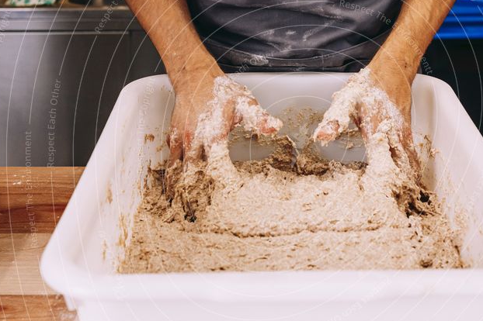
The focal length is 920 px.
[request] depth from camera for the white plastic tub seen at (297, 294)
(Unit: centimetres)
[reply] 84.3 cm from the camera.
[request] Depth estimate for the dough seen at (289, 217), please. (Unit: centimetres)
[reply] 107.4 cm or so.
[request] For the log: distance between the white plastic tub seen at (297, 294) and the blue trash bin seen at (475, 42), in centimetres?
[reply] My estimate is 136.1 cm.
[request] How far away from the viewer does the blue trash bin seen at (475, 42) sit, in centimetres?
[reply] Around 207.9 cm.
